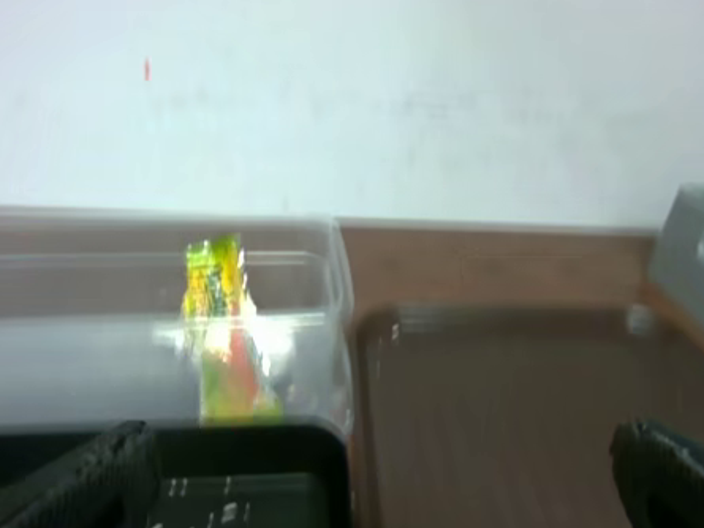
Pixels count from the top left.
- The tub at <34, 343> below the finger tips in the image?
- no
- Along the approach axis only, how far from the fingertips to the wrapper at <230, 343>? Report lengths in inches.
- roughly 8.4 inches
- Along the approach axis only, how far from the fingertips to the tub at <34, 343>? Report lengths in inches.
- roughly 10.0 inches
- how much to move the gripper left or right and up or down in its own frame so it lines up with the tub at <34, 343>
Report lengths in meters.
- 0.269 meters left, 0.154 meters down
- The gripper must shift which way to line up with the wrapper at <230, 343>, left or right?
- left
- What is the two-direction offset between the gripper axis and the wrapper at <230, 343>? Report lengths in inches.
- 4.0 inches left, 4.9 inches down
